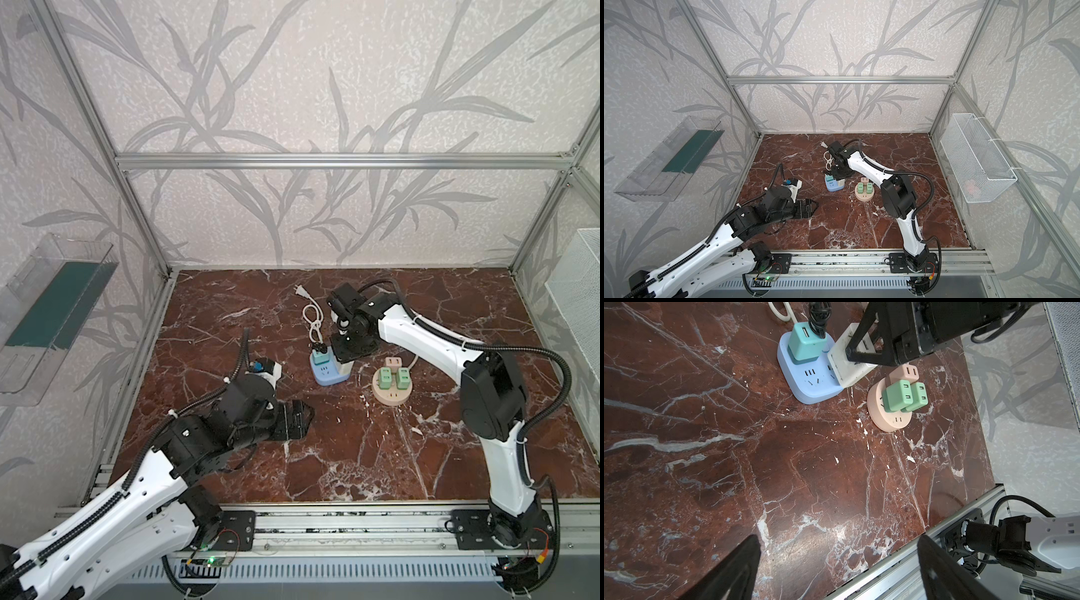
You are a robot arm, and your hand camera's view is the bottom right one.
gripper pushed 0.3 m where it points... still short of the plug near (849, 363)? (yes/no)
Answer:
no
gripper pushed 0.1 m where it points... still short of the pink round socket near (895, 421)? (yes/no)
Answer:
yes
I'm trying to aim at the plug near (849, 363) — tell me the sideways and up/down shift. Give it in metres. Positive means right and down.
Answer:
+0.014, -0.084
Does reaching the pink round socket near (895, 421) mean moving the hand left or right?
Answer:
right
